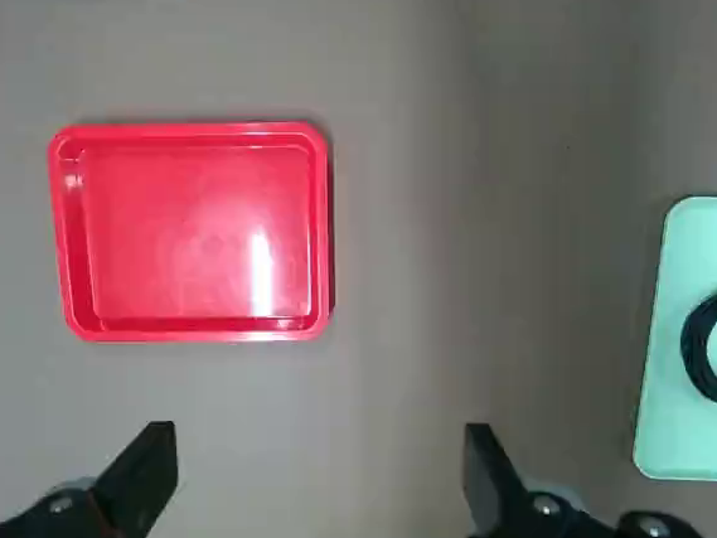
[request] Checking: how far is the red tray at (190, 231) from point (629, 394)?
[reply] ~617 mm.
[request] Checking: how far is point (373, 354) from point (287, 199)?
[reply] ~229 mm.
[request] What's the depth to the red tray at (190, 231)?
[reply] ~616 mm.
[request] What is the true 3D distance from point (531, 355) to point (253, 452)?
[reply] ~396 mm.
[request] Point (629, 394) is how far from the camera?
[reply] ~657 mm.
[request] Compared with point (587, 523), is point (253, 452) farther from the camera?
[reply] Yes.
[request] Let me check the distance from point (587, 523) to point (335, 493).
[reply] ~637 mm.
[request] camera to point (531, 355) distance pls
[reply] ~647 mm.
